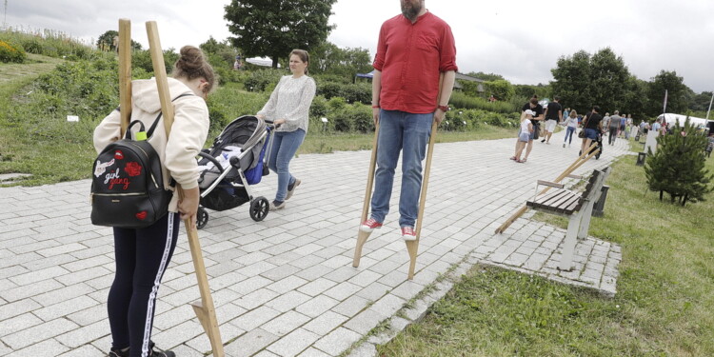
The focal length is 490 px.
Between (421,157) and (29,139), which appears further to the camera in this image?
(29,139)

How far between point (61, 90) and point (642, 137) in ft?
133

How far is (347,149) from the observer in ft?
38.5

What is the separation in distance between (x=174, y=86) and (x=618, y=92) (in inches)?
2449

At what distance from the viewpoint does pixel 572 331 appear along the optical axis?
136 inches

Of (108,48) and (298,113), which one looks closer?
(298,113)

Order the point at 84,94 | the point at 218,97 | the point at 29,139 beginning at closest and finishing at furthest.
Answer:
the point at 29,139
the point at 84,94
the point at 218,97

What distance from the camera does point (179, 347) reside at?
2.79 metres

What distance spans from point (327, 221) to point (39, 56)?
19923 mm

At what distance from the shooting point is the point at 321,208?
6230 millimetres

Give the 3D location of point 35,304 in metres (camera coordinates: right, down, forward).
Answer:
(-2.05, 0.80, 3.10)

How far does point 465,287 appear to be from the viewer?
13.4ft

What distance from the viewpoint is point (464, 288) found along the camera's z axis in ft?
13.3

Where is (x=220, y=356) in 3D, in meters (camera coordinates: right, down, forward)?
(-0.72, 0.94, 2.57)

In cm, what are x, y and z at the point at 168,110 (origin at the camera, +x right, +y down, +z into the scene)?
(-83, -30, 215)

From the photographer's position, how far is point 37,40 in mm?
21891

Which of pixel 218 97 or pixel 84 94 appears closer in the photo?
pixel 84 94

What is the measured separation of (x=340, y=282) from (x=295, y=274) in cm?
38

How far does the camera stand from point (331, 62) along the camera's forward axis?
72250 millimetres

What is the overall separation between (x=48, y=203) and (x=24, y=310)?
2.63 meters

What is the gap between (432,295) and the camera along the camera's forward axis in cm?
385

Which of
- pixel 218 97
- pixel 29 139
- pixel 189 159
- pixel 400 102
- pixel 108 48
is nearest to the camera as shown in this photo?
pixel 189 159

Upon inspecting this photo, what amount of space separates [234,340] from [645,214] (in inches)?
296
